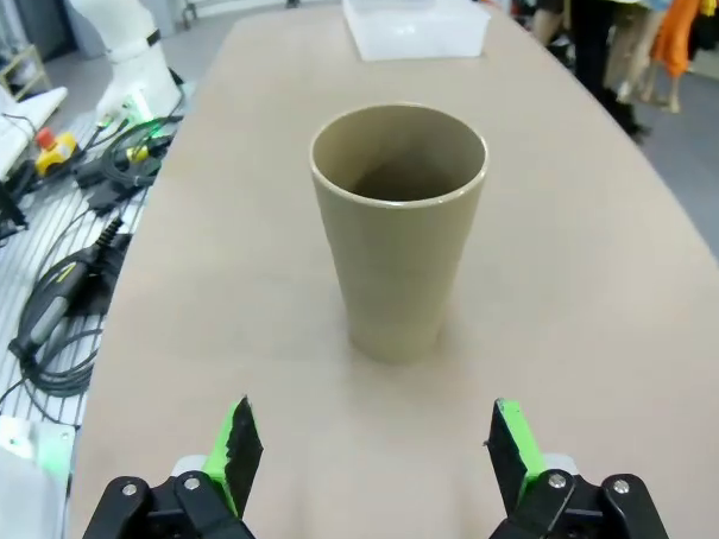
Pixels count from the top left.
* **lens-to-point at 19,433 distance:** 381 mm.
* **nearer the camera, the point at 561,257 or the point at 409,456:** The point at 409,456.
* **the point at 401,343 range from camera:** 272 mm.
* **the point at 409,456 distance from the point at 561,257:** 218 mm.
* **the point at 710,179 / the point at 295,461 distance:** 2504 mm.
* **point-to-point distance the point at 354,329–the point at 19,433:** 453 mm.
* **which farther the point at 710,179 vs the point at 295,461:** The point at 710,179.
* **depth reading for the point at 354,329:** 289 mm.
